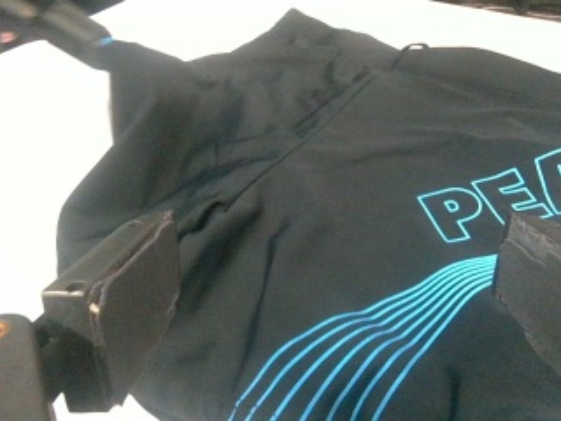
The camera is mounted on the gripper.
**Question:** For this image, determine the depth of the spot at (514, 234).
**Answer:** 3 inches

**Question:** For this image, determine the depth of the spot at (251, 232).
**Answer:** 9 inches

**Question:** For this image, determine the depth of the spot at (521, 155).
**Answer:** 9 inches

**Question:** For this image, determine the depth of the spot at (358, 235).
**Answer:** 9 inches

**Question:** For this image, determine the depth of the spot at (179, 179).
**Answer:** 10 inches

**Question:** For this image, determine the depth of the spot at (374, 360).
**Answer:** 7 inches

**Question:** How far does the spot at (514, 234) sit from the spot at (251, 232)?
**Answer:** 6 inches

**Question:** How far off is the spot at (358, 235) from the spot at (374, 360)?
**Answer:** 3 inches

